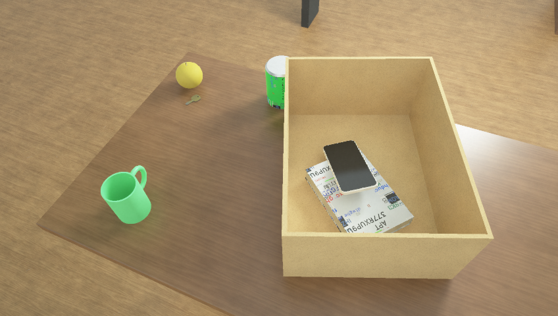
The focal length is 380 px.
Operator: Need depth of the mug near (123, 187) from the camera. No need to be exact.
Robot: 75 cm
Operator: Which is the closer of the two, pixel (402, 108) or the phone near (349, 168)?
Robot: The phone near (349, 168)
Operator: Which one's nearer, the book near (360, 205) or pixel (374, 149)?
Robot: The book near (360, 205)
